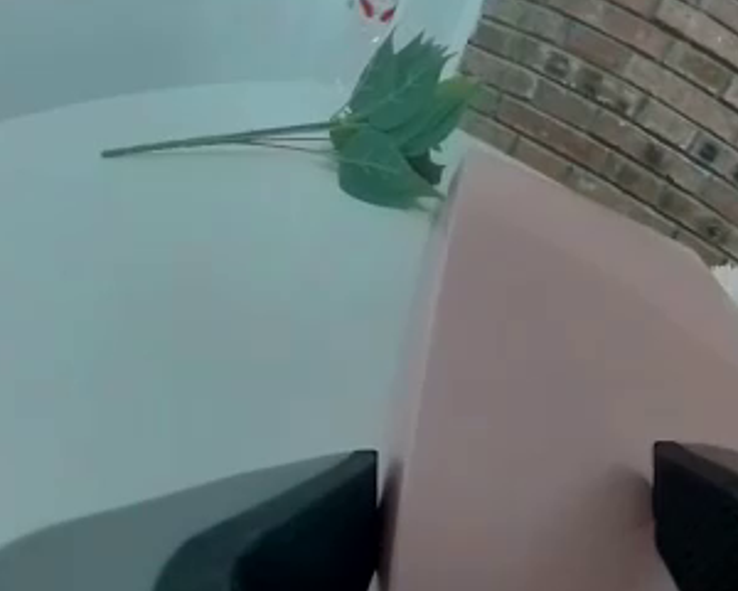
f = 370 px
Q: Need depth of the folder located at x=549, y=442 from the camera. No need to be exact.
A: 84 millimeters
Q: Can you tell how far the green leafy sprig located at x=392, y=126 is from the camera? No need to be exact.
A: 282 millimeters
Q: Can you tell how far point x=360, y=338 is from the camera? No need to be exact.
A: 198 millimeters
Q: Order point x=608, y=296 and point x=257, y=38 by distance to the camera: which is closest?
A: point x=608, y=296
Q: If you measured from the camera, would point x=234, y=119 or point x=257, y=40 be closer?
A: point x=234, y=119
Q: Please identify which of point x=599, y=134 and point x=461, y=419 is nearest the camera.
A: point x=461, y=419
